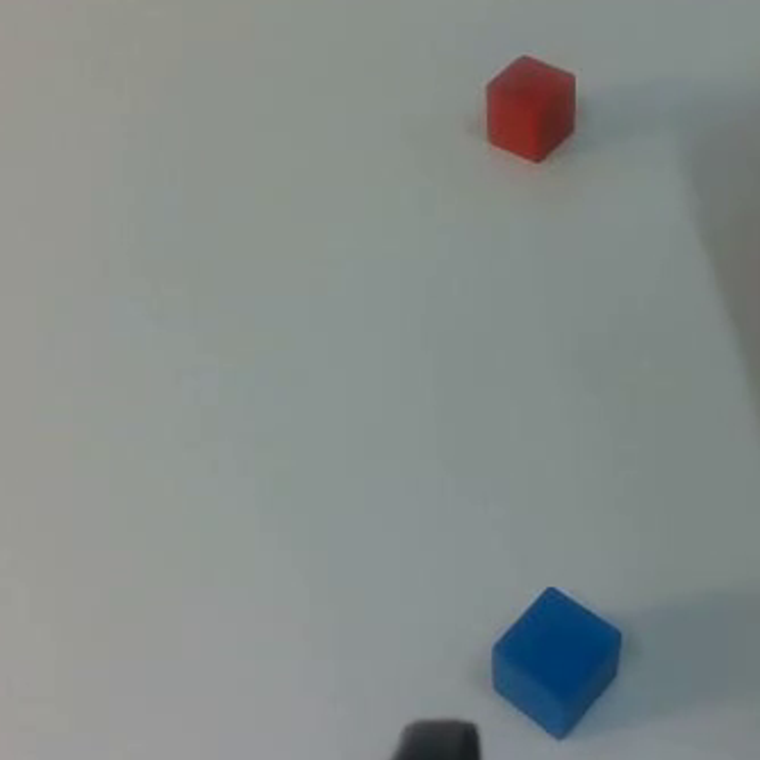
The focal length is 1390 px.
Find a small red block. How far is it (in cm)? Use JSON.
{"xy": [529, 105], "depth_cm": 58.1}
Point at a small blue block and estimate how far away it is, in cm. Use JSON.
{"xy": [554, 661], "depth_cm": 41.7}
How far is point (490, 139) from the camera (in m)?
0.61
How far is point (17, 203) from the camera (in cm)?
58.8
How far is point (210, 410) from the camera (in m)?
0.51
